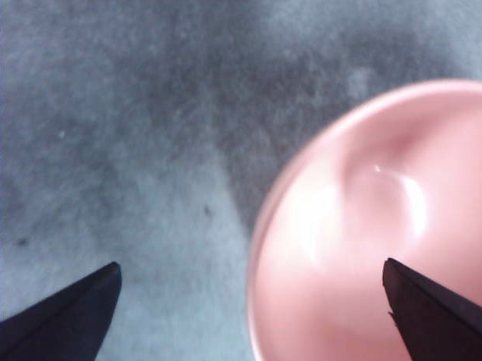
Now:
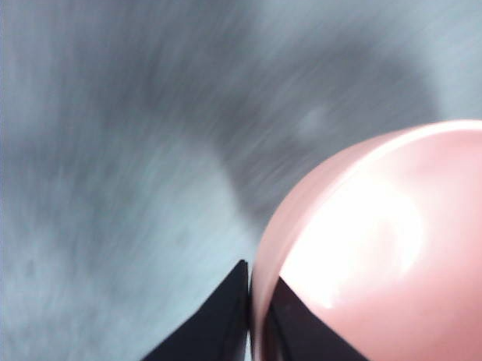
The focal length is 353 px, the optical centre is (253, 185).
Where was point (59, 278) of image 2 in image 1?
[57, 261]
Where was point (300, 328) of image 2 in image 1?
on the gripper
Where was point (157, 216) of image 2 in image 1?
[175, 190]
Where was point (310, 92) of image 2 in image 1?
[358, 48]
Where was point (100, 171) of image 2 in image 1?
[109, 133]
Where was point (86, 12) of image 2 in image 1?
out of view
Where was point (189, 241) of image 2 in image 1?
[211, 221]
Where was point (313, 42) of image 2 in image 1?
out of view
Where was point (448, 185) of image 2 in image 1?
out of view
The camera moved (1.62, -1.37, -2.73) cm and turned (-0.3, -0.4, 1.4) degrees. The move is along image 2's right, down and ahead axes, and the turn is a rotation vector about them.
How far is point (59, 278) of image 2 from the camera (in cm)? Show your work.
In image 1: (57, 261)
Lens distortion: small
With the camera's turn undone = (57, 261) rotated by (0.3, 0.4, -1.4) degrees = (62, 263)
Disparity in y = 263 − 278 = -15 px
Pixels from centre = 263 − 185 = 78 px
Depth = (focal length × move down − pixels from centre × move ahead) ÷ disparity = (353 × (-1.37) − 78 × (-2.73)) ÷ (-15) = (-483.61 − (-212.94)) ÷ (-15) = -270.67 ÷ (-15) = 18.0 cm
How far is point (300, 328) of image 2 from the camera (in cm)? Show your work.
In image 1: it moves with the camera, so can't triangulate
Depth ≈ 7.9 cm
